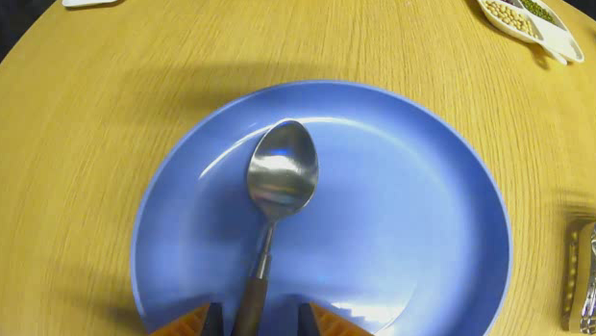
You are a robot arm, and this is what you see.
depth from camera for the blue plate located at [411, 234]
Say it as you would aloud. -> Sixteen centimetres
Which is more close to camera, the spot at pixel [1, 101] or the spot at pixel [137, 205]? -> The spot at pixel [137, 205]
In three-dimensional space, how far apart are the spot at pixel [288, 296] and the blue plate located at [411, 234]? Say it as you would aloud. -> Eight centimetres
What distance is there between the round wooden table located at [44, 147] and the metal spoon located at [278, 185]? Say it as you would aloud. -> Nineteen centimetres
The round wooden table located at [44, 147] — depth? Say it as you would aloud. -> Nineteen centimetres
